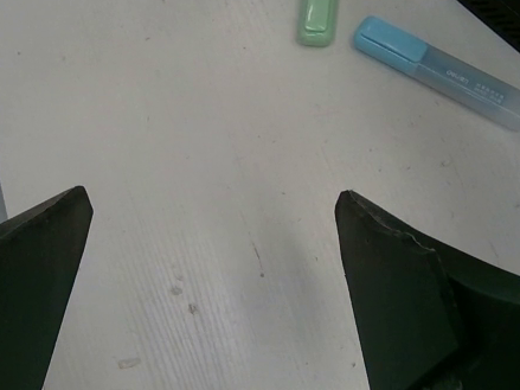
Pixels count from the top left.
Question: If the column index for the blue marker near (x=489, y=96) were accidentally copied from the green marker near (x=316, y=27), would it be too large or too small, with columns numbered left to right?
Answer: Too small

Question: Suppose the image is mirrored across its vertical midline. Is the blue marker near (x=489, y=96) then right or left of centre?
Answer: Left

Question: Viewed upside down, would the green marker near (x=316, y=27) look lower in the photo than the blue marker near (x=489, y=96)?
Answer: Yes

